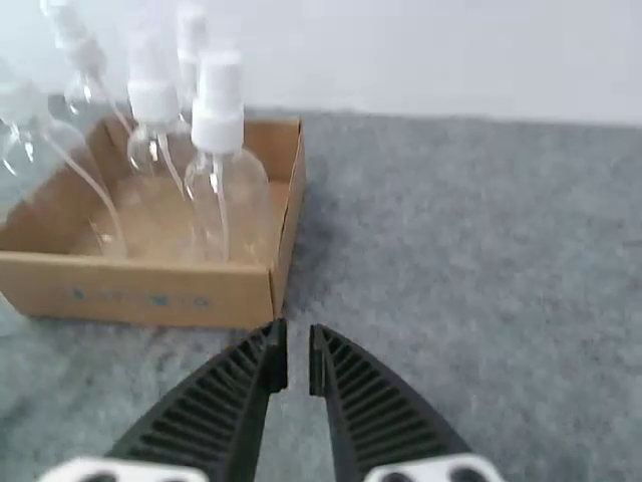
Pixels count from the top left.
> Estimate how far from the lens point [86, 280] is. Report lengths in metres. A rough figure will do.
0.27 meters
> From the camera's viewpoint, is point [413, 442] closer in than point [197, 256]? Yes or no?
yes
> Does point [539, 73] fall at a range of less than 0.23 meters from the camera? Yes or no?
no
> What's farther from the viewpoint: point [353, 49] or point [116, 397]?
point [353, 49]
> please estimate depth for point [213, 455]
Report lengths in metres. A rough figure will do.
0.08 meters
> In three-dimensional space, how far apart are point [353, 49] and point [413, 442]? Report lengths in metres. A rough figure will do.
0.47 meters
